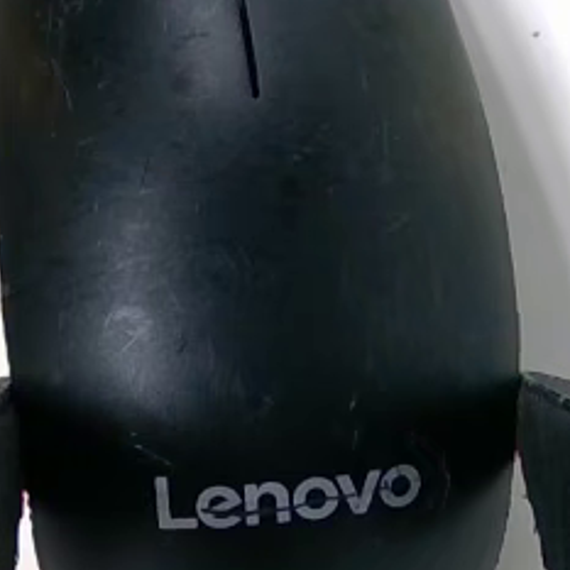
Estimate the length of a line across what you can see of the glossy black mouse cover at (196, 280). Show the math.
True span ≈ 5.3 cm
Opposite edges: (2, 305), (507, 242)
Apparent span = √((507 - 2)² + (305 - 242)²) = 509 px
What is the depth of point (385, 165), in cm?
9.5
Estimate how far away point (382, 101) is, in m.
0.098
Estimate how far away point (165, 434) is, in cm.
8.6
